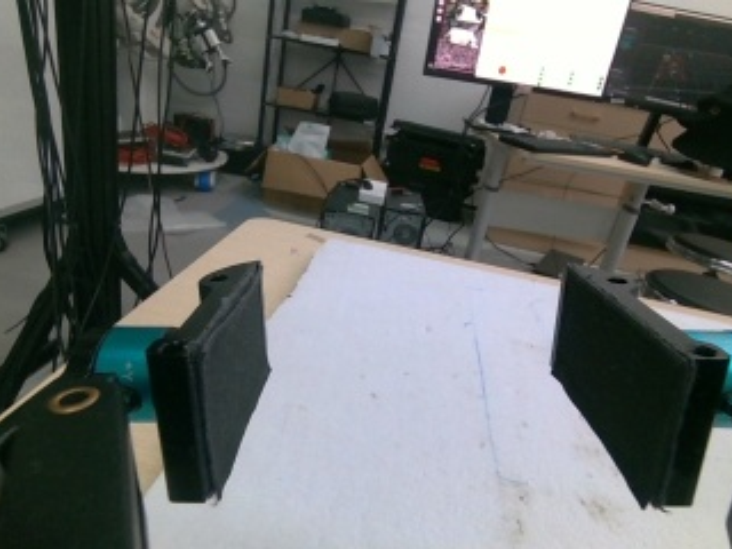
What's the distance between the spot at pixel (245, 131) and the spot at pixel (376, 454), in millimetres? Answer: 3229 mm
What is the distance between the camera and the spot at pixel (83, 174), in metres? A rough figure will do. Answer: 1.07 m
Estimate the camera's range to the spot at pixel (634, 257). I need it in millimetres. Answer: 2680 mm
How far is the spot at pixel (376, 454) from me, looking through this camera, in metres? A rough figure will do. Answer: 0.23 m
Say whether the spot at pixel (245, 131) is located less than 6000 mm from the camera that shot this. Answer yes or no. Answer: yes
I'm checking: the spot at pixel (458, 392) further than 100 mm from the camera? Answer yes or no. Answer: yes
